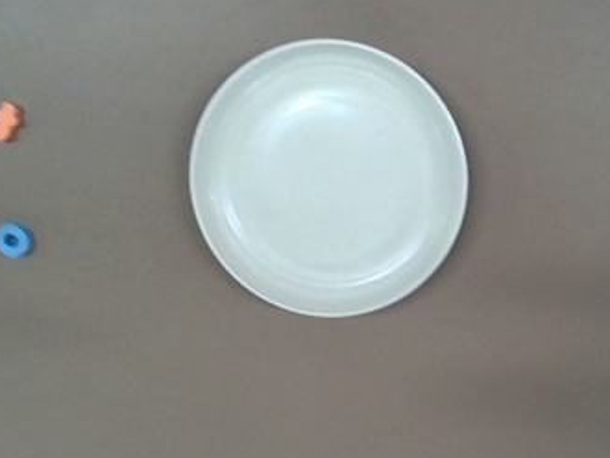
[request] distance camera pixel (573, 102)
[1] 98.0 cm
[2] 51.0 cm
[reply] 2
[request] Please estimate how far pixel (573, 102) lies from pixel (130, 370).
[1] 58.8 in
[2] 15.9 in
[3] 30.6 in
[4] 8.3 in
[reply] 2
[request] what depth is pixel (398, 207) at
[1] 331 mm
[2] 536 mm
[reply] 2
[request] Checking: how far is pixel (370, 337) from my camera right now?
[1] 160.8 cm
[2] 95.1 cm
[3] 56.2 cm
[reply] 3
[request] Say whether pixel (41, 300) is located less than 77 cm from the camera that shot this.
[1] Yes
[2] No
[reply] 1
